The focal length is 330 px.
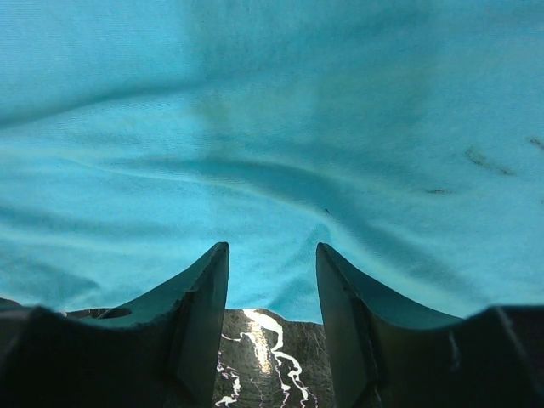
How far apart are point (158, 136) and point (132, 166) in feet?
0.083

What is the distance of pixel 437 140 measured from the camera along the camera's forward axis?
0.491 feet

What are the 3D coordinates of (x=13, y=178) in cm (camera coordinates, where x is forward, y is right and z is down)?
(19.7, -15.7, -1.8)

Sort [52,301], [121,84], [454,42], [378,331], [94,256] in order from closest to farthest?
[378,331], [454,42], [121,84], [94,256], [52,301]

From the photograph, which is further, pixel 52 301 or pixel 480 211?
pixel 52 301

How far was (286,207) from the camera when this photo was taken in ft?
0.585

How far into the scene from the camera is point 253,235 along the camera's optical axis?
0.190 meters

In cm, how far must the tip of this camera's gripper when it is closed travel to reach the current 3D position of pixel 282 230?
3.8

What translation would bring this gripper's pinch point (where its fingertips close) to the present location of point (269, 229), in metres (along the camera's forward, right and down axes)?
(0.037, -0.001, -0.007)

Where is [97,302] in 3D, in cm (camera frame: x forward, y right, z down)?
(23.9, -12.9, 6.8)

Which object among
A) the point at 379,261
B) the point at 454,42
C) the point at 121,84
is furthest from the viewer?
the point at 379,261

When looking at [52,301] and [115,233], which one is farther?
[52,301]

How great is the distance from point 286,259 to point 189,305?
0.381 ft

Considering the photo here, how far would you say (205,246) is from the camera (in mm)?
199

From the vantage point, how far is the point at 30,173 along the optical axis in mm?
194

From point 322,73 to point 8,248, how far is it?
23.6 centimetres

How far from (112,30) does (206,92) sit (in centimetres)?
4.9

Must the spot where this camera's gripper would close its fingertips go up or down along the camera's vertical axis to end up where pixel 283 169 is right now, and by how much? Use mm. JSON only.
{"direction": "up", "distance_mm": 39}

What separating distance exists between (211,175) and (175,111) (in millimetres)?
36

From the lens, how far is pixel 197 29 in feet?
0.470

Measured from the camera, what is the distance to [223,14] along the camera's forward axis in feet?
0.455

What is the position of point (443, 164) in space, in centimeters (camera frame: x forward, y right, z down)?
(15.4, 7.8, -2.0)

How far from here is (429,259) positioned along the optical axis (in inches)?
7.08

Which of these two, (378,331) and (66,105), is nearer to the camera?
(378,331)

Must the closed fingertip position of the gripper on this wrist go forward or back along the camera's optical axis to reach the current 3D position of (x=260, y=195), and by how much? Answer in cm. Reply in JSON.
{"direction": "forward", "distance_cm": 2.8}

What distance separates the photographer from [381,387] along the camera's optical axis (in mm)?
65

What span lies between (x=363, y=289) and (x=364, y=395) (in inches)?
1.06
